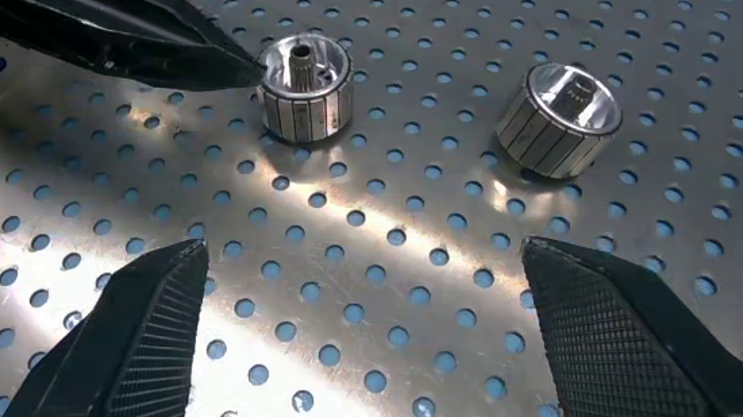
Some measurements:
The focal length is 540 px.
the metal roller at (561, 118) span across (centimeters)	3.2
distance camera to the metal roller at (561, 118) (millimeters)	173
